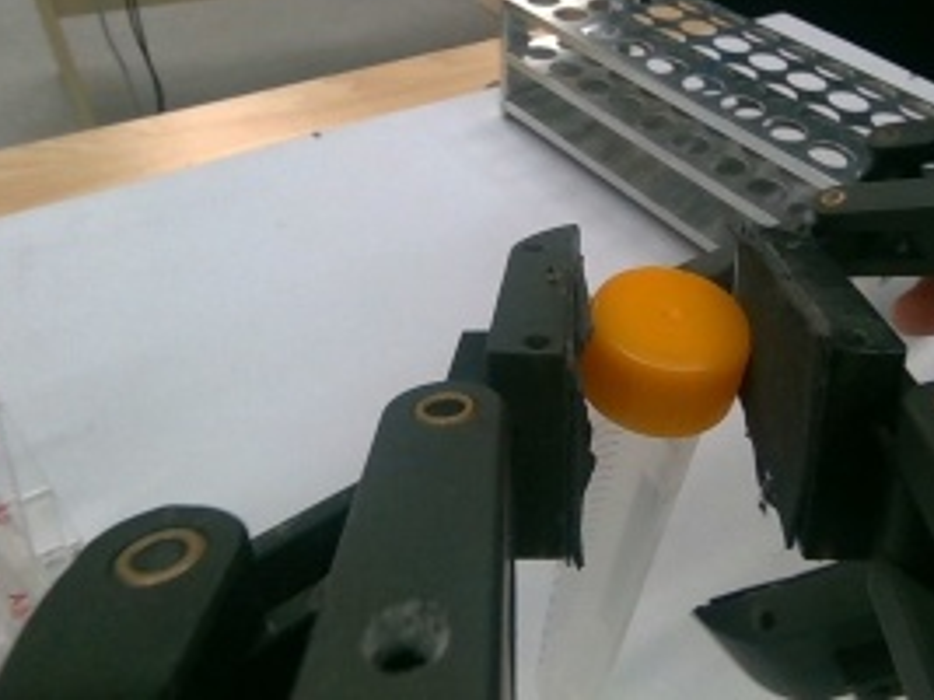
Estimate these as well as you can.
> Looking at the orange cap seen at <666, 355>, how wide is it? [inches]
0.8 inches.
> How far into the scene is the orange cap seen at <666, 355>, counting from the camera? [inches]
3.6 inches.
